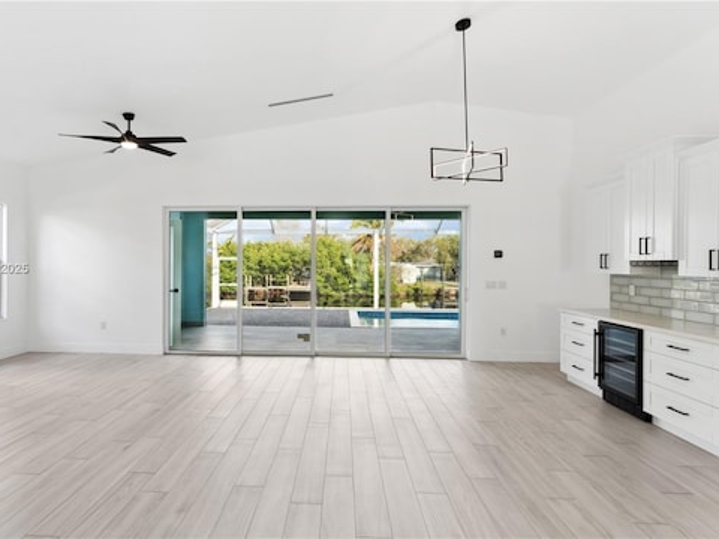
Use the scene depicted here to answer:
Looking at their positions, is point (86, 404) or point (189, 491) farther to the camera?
point (86, 404)

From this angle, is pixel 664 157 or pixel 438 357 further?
pixel 438 357

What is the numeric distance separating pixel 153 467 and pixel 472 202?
520 centimetres

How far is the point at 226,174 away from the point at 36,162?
110 inches

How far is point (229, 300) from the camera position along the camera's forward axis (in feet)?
21.6

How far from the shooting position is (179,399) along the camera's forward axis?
4318mm

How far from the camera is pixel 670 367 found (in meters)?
3.79

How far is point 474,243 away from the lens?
6.53 metres

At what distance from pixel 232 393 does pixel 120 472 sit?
1845 millimetres

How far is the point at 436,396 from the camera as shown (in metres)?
4.73

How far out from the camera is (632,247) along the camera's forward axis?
15.5 ft

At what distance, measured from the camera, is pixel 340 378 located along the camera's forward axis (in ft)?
17.5

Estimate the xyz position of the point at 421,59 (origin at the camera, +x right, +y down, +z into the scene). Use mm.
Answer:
(646, -2253, 4939)

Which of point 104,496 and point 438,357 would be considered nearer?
point 104,496

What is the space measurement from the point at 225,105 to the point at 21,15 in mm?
2437

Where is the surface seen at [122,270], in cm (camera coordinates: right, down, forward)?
(-351, 1, 637)

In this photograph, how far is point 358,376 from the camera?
543 centimetres

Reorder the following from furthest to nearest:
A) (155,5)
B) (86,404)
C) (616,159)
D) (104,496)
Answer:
1. (616,159)
2. (86,404)
3. (155,5)
4. (104,496)

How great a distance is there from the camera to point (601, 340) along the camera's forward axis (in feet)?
15.3

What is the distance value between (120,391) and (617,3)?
5.81 meters

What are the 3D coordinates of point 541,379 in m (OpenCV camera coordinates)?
(2.11, 1.29, 5.55)

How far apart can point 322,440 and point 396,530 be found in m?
1.20

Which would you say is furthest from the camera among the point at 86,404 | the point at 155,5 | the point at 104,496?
the point at 86,404
